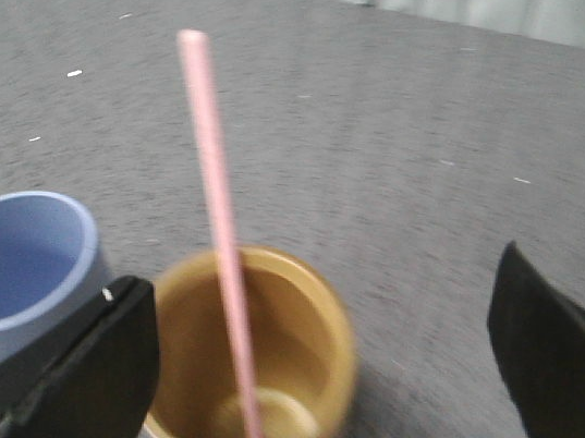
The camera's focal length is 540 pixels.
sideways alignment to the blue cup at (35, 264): 16 centimetres to the left
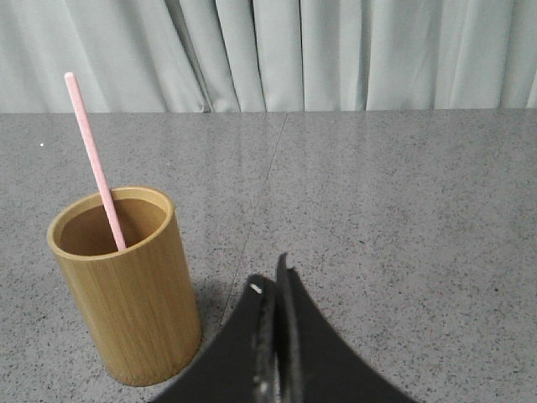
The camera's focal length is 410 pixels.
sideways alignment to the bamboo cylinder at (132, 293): 9 centimetres to the left
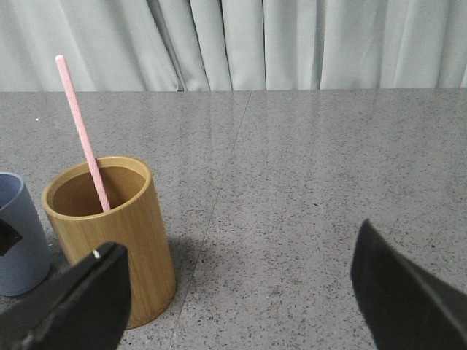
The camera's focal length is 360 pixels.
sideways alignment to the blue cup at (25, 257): 19 centimetres to the left
